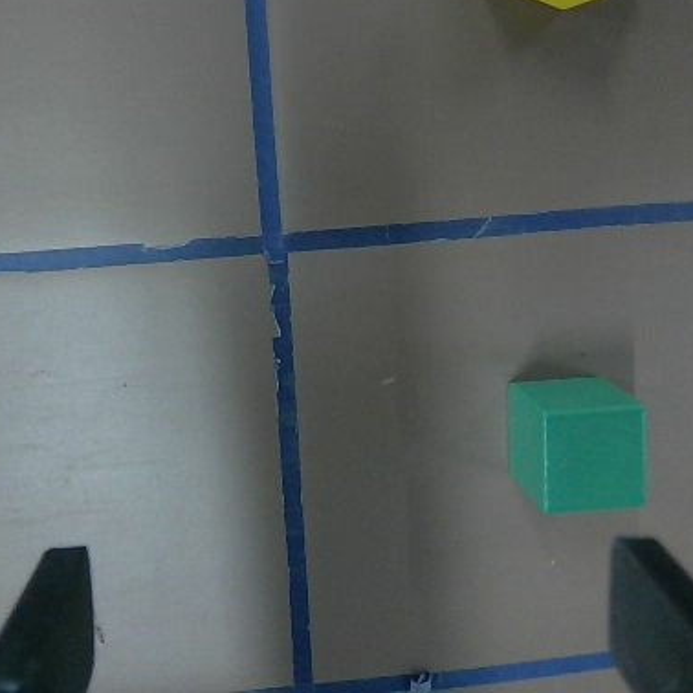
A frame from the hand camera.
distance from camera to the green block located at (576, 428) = 38 cm
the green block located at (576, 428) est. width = 6 cm
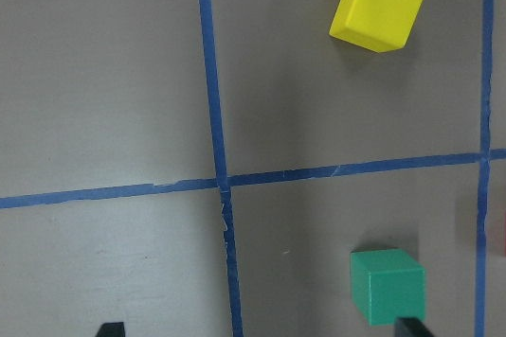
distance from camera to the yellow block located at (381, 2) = 33 cm
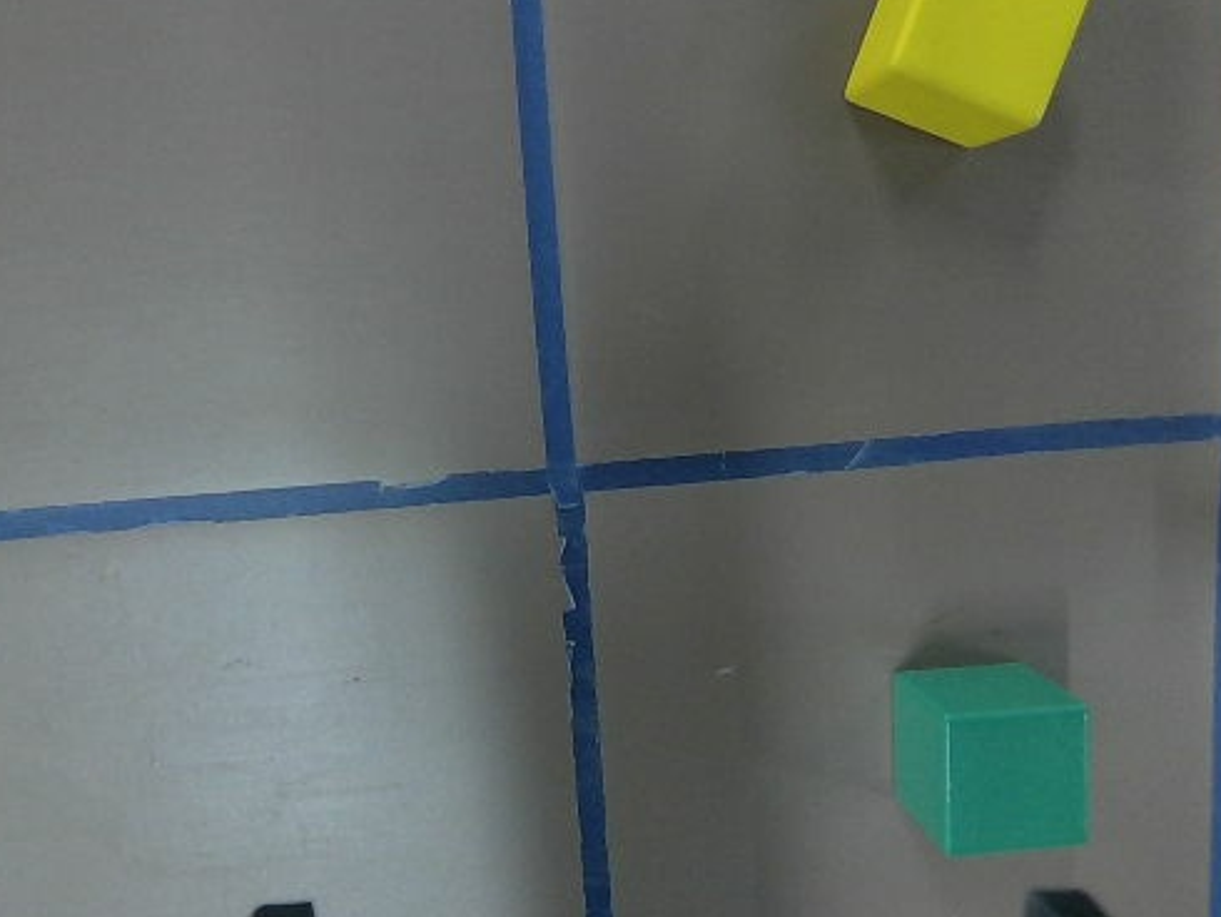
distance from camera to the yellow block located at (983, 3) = 33 cm
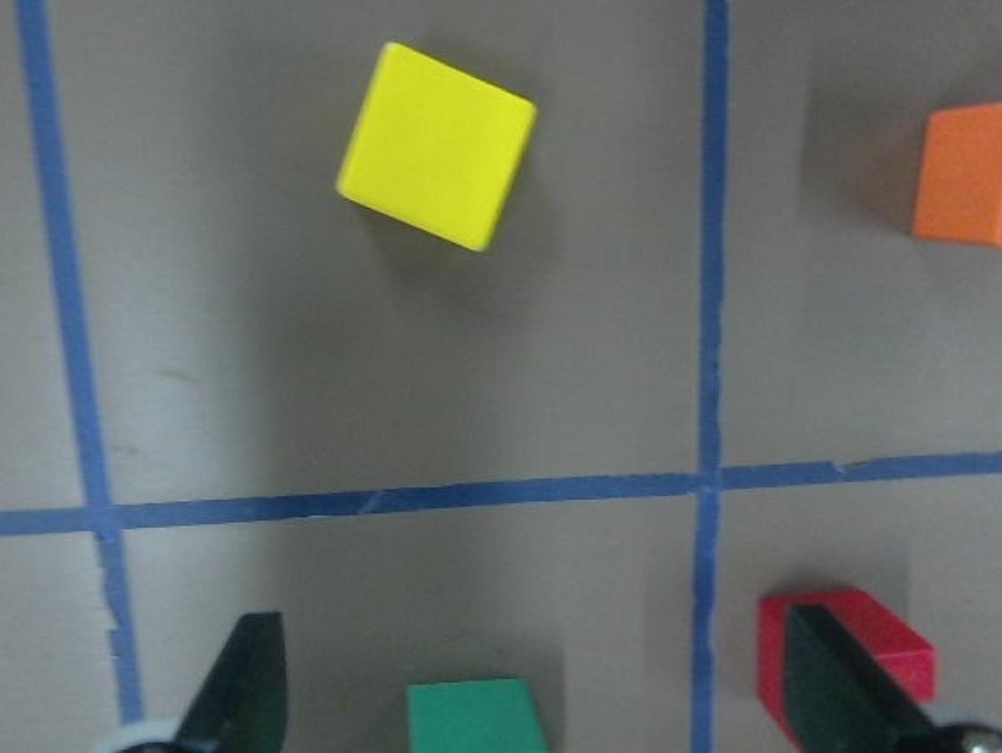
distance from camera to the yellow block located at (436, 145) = 25 cm
